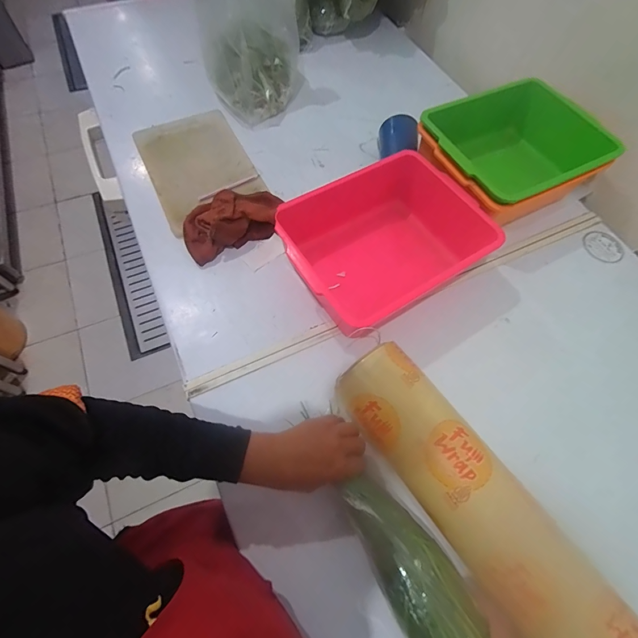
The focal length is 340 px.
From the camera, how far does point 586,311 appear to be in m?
0.557

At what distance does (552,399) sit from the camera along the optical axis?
1.757 feet

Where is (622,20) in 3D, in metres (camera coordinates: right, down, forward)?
(0.637, -0.626, 0.706)

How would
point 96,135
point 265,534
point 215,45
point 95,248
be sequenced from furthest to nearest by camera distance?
point 95,248, point 96,135, point 215,45, point 265,534

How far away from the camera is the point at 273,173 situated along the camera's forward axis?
0.657 m

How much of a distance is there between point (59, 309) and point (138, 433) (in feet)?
4.773

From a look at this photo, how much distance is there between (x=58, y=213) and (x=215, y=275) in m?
1.576

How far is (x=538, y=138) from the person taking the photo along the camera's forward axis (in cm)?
71.6

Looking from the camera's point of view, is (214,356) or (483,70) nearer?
(214,356)

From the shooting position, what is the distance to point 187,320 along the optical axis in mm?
532

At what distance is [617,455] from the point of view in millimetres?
494

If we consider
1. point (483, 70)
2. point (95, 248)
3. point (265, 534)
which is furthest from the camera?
point (95, 248)

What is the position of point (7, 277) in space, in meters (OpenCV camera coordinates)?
(-1.308, -0.175, 1.413)

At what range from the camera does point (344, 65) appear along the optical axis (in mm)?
829

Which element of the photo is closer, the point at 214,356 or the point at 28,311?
the point at 214,356

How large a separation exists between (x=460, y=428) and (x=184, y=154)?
2.188 ft

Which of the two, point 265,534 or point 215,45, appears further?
point 215,45

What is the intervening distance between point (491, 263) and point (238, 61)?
0.618 metres

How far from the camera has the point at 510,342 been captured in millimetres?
559

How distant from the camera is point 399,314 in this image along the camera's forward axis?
55.0 cm

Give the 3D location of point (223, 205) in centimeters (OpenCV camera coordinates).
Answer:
(-16.1, -19.2, 56.8)

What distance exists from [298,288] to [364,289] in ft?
0.362

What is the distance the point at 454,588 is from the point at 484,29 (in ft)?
3.692
